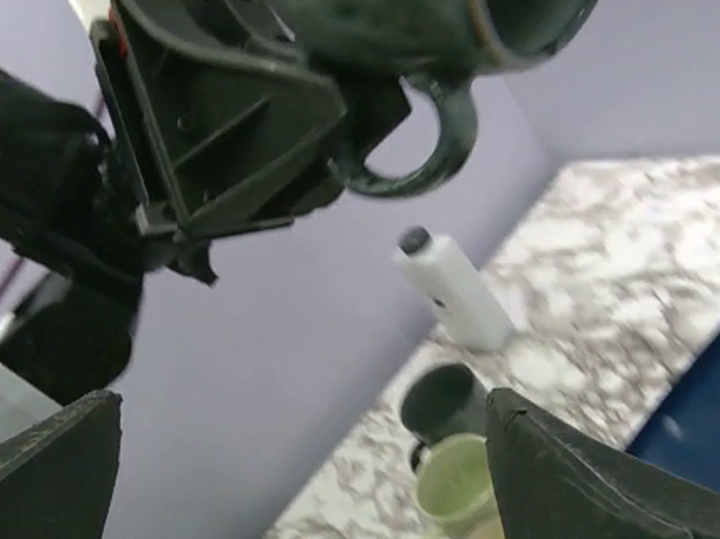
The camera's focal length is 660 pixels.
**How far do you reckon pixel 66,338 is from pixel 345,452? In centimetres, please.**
54.9

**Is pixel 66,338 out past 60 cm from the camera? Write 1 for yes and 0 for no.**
0

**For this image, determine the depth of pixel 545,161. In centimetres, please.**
105.7

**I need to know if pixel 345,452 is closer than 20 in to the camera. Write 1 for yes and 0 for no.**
0

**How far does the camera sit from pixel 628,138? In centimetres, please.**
92.6

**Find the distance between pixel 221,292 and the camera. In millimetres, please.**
790

